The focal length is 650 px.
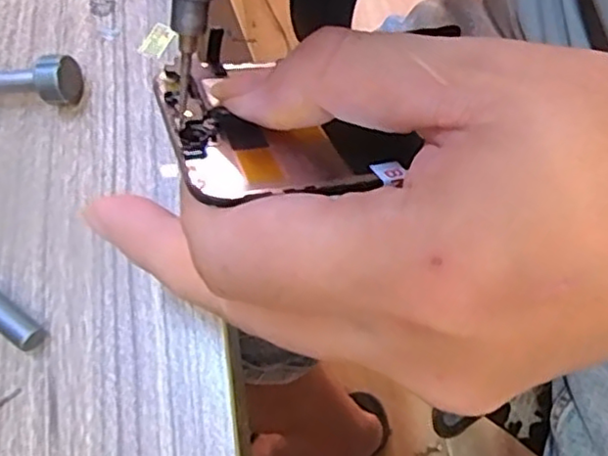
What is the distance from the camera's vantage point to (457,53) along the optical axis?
0.452 feet

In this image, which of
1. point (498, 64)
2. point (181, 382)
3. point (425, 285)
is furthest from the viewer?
point (181, 382)

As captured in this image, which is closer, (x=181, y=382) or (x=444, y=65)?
(x=444, y=65)

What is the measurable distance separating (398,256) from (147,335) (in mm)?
130

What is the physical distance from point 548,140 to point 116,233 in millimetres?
115

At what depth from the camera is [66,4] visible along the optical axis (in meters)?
0.281

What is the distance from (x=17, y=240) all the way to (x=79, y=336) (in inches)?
1.67

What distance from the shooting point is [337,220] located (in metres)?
0.125

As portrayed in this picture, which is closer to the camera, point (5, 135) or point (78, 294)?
point (78, 294)

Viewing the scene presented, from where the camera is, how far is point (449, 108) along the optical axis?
5.29 inches

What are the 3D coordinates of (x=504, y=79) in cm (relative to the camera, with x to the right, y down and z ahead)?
(4.3, -3.2, 13.1)

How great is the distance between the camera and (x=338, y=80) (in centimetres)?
14.5

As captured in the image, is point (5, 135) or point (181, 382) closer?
point (181, 382)

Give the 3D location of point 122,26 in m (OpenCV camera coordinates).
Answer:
(-0.070, -0.082, 0.271)

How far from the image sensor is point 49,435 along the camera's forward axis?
219 mm

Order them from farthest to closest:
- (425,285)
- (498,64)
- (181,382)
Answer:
(181,382), (498,64), (425,285)

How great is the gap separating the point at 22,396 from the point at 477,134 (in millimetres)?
165

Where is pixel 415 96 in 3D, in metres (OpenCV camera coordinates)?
(0.025, -0.029, 0.139)

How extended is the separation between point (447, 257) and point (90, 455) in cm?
14.5

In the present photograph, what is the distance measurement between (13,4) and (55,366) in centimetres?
15.1

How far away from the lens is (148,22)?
0.271 m

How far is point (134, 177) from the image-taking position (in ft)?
0.808

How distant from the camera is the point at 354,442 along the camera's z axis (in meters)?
0.896
